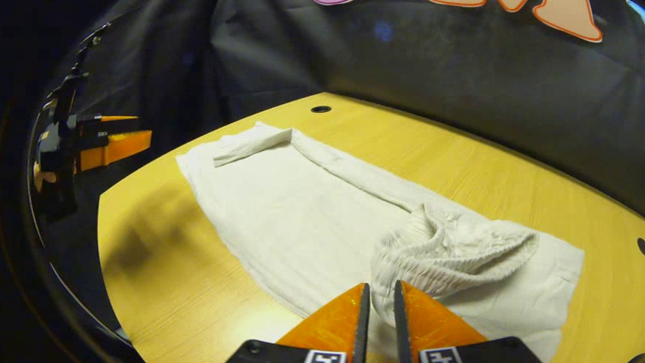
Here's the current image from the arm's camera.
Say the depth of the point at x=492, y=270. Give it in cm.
I'd estimate 14.9 cm.
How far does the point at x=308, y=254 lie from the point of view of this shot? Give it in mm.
254 mm.
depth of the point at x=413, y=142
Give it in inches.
The depth is 17.8 in.
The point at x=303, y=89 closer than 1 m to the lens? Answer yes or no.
Yes.
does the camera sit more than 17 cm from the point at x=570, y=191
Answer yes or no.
Yes.
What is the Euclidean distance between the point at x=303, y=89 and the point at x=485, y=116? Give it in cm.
Around 60.6 cm.
